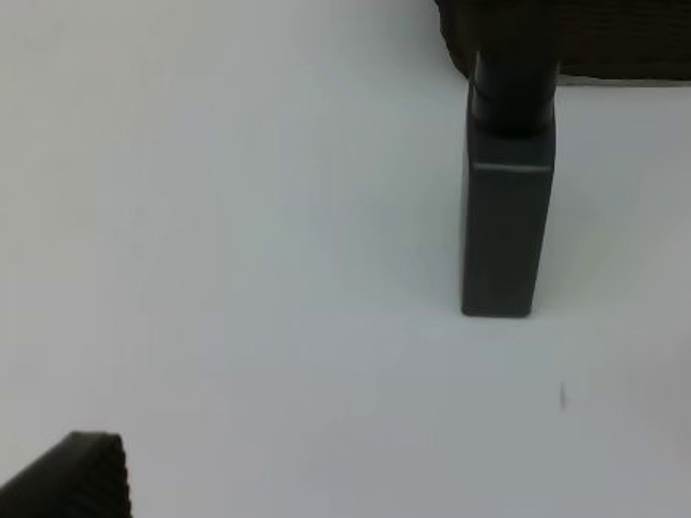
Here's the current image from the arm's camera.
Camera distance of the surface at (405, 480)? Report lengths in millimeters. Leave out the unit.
401
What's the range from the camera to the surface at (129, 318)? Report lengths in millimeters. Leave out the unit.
460
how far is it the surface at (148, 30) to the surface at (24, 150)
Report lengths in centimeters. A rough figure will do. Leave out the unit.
11
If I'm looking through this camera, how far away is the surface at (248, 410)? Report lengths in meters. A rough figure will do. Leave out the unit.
0.43
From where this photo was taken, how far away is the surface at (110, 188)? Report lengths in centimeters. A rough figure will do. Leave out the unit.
51
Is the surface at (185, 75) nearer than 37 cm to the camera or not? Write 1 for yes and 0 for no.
0
